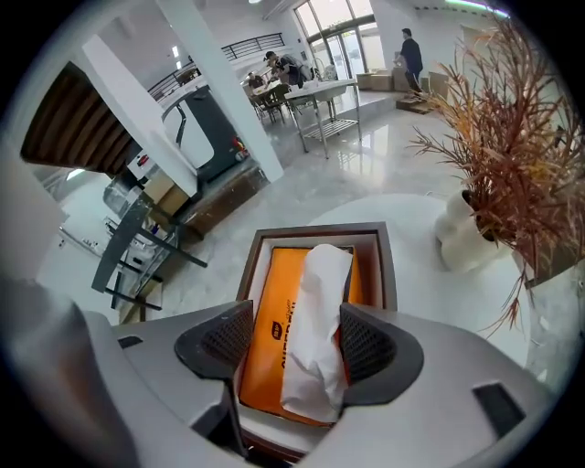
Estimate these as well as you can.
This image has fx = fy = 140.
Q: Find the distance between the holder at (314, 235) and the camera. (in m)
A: It's 0.12 m away.
